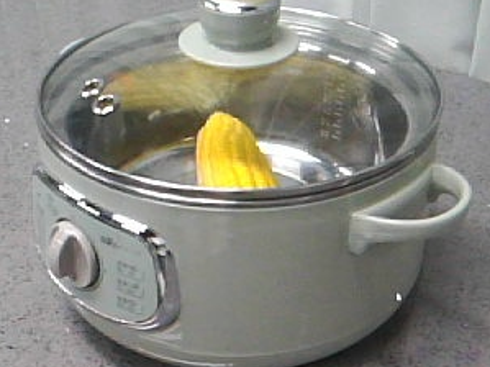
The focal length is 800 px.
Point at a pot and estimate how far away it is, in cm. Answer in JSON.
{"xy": [208, 277], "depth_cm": 41.4}
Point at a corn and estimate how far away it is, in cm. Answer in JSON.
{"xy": [230, 161], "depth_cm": 50.4}
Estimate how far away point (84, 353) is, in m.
0.503
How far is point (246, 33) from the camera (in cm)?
44.0
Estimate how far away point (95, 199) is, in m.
0.421
